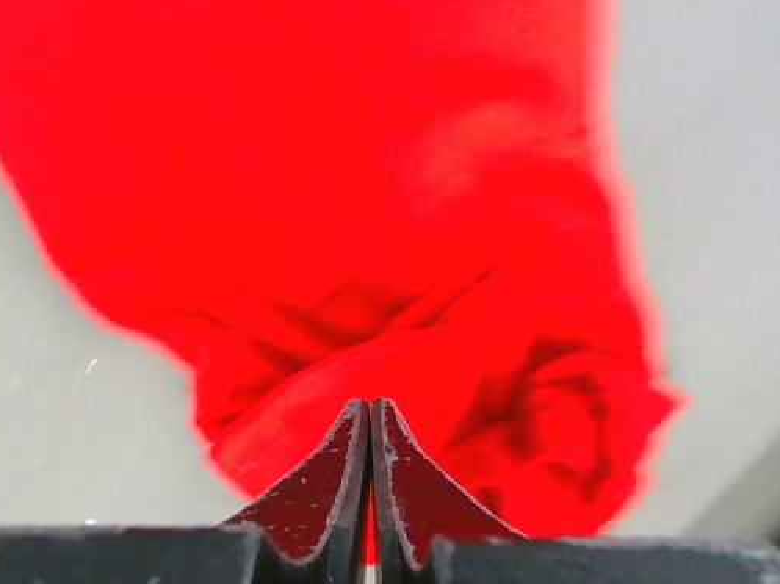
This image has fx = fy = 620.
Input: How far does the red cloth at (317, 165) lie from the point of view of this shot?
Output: Approx. 0.219 m.
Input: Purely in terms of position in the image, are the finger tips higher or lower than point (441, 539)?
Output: Higher.
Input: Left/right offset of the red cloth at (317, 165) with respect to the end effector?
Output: 0.020 m to the left.
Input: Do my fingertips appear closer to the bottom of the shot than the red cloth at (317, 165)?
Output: Yes.
